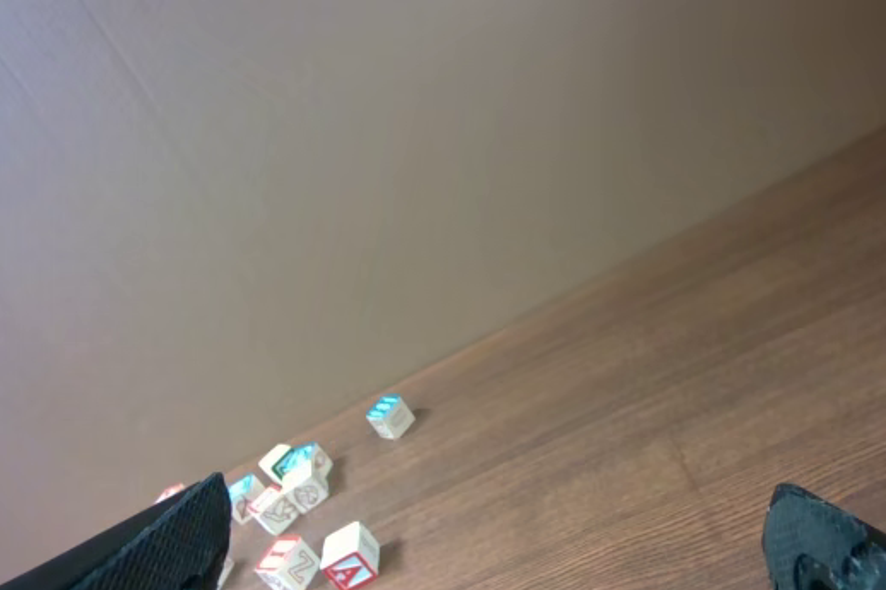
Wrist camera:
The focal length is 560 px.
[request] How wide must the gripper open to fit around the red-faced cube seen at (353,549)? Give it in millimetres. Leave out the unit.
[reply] 39
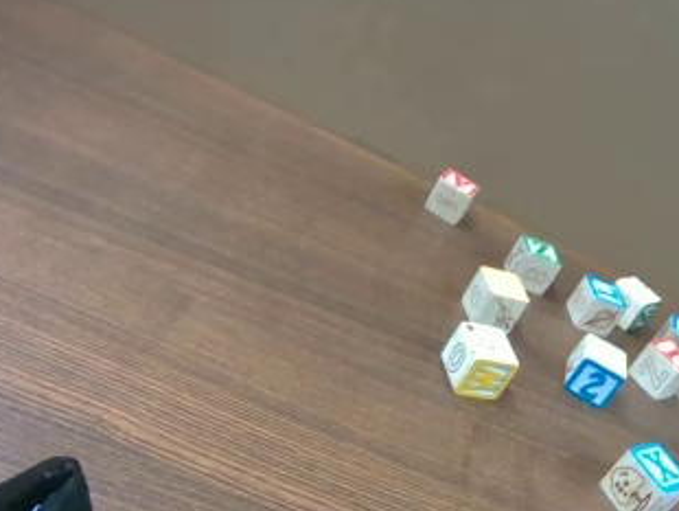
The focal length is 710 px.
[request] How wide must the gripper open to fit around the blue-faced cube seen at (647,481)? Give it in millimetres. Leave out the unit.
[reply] 42
